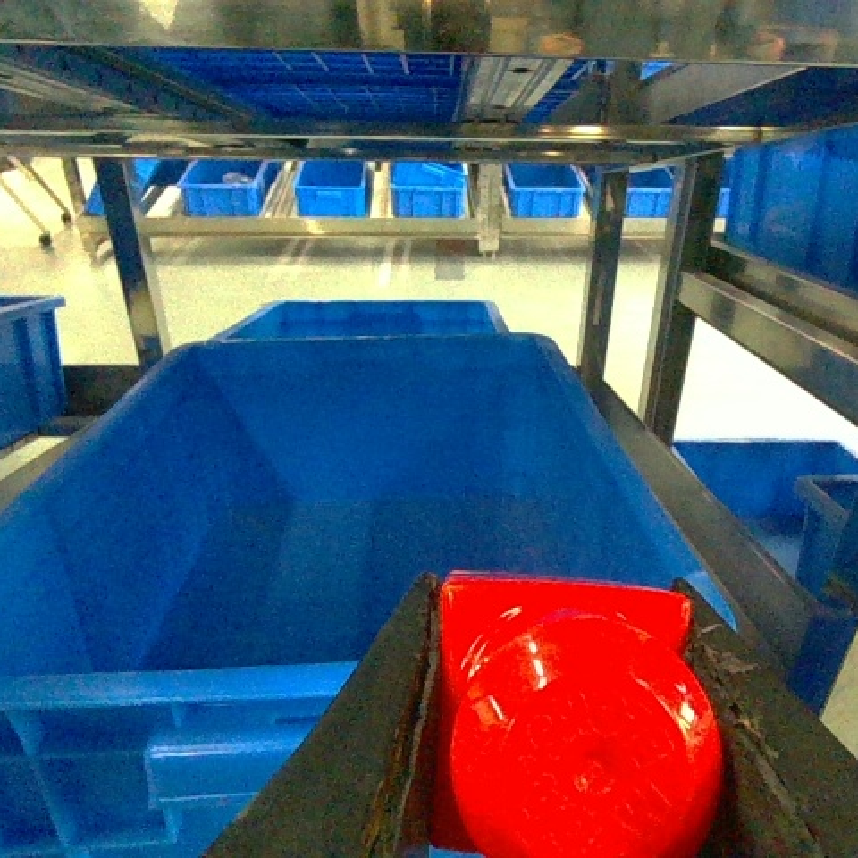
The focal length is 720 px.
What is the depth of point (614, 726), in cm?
6.8
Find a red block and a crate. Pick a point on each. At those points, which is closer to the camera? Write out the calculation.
Red block: pixel (571, 717), depth ≈ 6.8 cm
Crate: pixel (342, 519), depth ≈ 67.0 cm
Compare the depths: 6.8 < 67.0
Answer: red block
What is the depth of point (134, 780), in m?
0.255
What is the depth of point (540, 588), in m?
0.085
